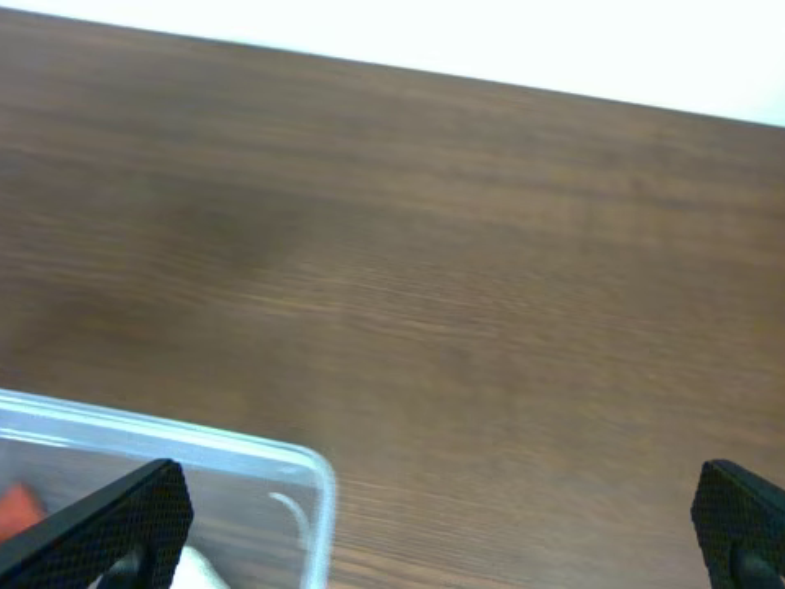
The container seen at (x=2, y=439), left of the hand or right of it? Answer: Hmm, left.
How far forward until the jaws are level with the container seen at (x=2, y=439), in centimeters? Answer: That'd be 18.7 cm.
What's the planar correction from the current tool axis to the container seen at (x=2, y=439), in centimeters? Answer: You'd move 27.2 cm to the left and 14.9 cm down.
